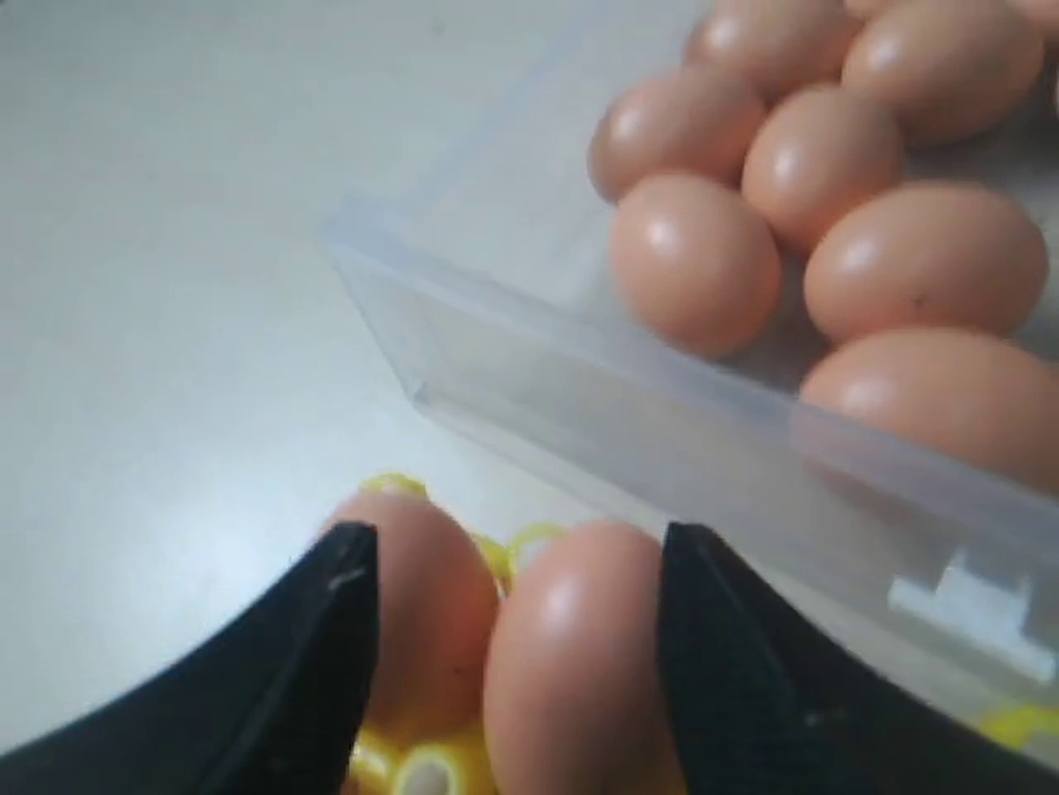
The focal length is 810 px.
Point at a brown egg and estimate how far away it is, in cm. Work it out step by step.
Pixel: (692, 255)
Edge pixels: (626, 195), (761, 330)
Span in the image = √((761 − 626)² + (330 − 195)²) = 191 px
Real span ≈ 5.2 cm
Depth = focal length × real span ÷ span in the image = 810 × 5.2 ÷ 191 = 22.1 cm
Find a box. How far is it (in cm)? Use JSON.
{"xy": [508, 363], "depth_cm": 21.5}
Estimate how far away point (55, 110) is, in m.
0.467
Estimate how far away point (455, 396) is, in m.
0.265
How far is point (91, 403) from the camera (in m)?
0.315
